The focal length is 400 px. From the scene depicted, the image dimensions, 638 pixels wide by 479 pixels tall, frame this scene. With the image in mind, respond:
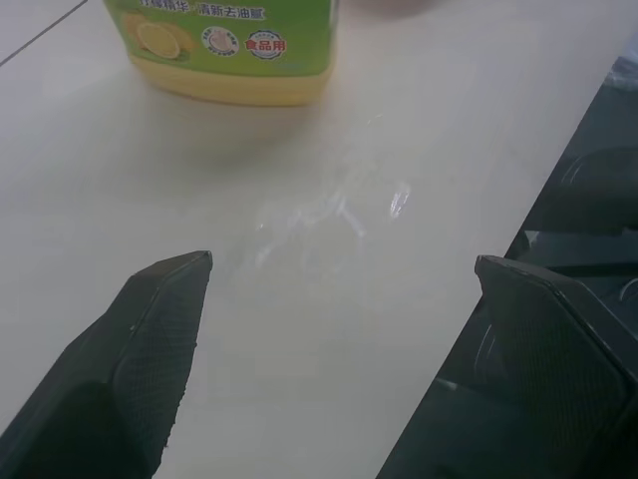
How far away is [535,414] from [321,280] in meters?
0.172

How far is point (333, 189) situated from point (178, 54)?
12.7 cm

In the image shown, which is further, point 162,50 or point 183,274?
point 162,50

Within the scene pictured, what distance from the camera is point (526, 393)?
0.076 meters

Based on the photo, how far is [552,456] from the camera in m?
0.068

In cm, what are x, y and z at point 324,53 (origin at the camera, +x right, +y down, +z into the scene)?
(0.4, -11.4, 23.9)

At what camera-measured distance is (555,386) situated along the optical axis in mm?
68

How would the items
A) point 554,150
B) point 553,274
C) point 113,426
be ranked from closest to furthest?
1. point 113,426
2. point 553,274
3. point 554,150

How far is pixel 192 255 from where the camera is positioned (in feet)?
0.314

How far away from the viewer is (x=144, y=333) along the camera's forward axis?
64 mm

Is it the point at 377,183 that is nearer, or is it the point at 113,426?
the point at 113,426

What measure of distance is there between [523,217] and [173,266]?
0.808ft

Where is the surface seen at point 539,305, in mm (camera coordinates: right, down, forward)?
(42, 13, 74)

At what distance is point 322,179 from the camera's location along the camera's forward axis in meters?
0.265

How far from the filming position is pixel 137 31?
23.0cm

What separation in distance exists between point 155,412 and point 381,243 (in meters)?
0.198

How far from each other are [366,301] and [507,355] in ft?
0.503

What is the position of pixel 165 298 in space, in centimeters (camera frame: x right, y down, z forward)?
(-2.8, 1.1, 7.2)

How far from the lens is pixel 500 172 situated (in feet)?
0.893

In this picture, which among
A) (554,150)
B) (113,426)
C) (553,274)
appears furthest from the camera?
(554,150)

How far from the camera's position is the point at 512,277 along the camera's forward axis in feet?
0.278

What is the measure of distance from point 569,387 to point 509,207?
22.2 cm

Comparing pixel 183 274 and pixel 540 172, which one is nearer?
pixel 183 274
